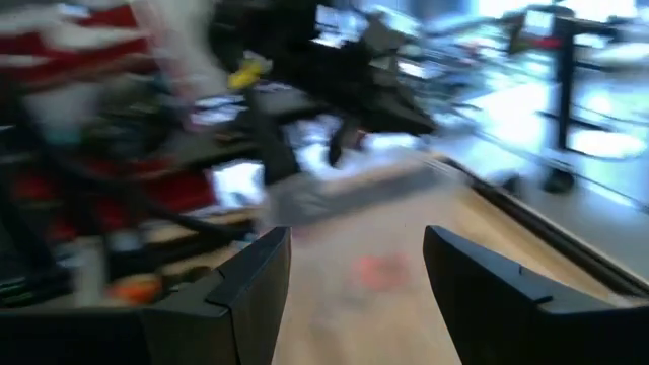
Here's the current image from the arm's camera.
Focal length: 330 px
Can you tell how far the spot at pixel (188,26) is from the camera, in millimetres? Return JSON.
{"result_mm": 2452}
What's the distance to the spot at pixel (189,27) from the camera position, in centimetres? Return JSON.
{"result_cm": 245.7}
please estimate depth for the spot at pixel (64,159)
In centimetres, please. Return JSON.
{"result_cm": 55.4}
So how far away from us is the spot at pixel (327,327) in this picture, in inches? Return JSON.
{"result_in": 16.8}
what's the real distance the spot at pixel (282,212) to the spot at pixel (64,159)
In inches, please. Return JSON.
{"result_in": 15.3}
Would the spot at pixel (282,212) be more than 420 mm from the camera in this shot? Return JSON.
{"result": true}
